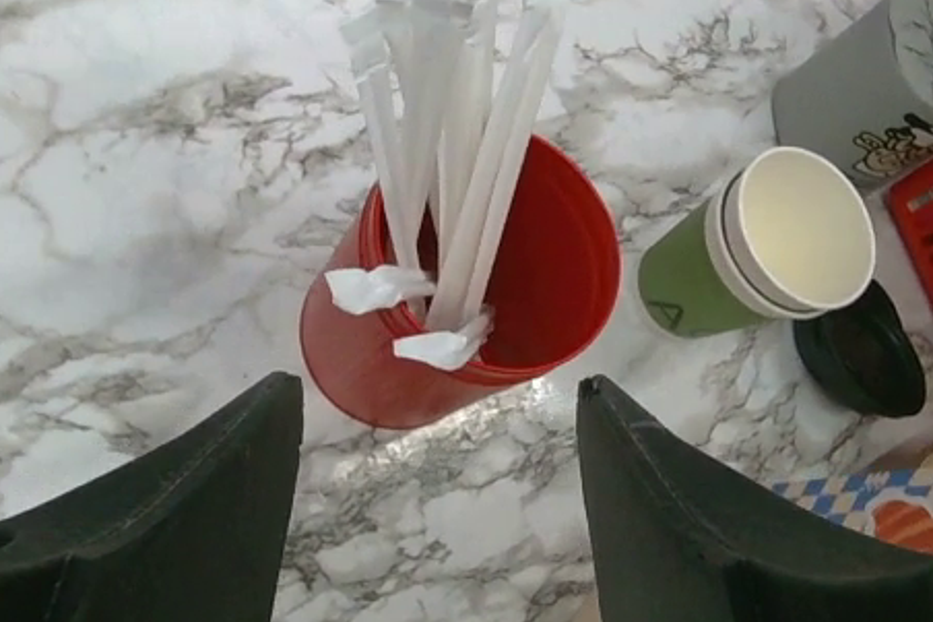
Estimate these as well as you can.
distance from fingertips to the cup @ (x=777, y=246)? Use inches.
12.2 inches
